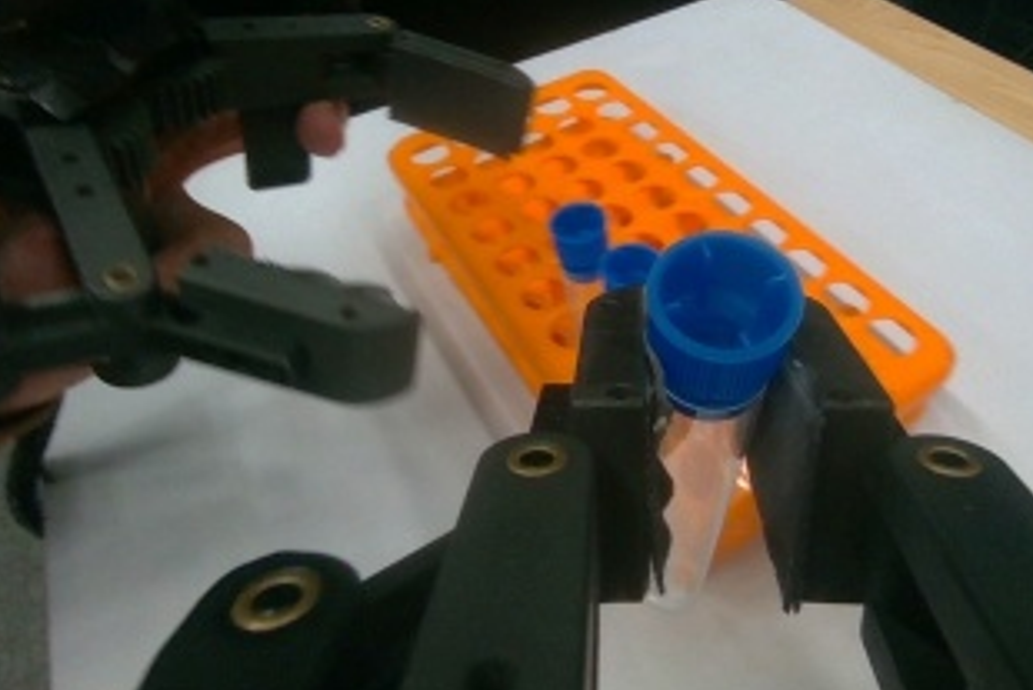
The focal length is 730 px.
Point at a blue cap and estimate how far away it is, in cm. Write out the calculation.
Pixel: (578, 221)
Endpoints: (578, 205), (578, 278)
Size in the image = 278 - 205 = 73 px
Physical size: about 2.0 cm
Distance from the camera = focal length * physical size / size in the image = 730 * 2.0 / 73 = 20.0 cm
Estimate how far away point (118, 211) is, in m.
0.128
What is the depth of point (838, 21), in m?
0.550
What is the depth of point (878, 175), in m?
0.391
